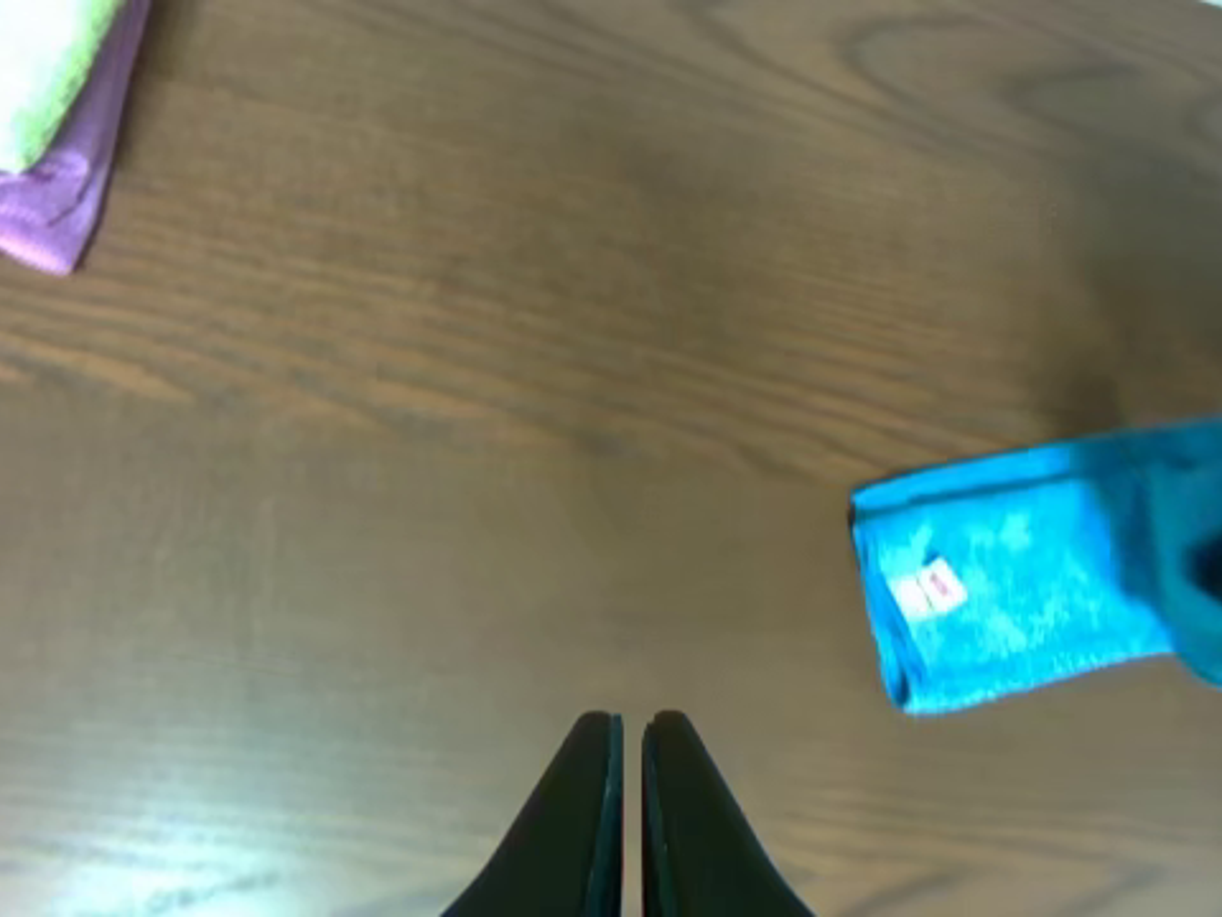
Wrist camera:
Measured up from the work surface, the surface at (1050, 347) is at 0.000 m.
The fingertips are 0.269 m off the work surface.
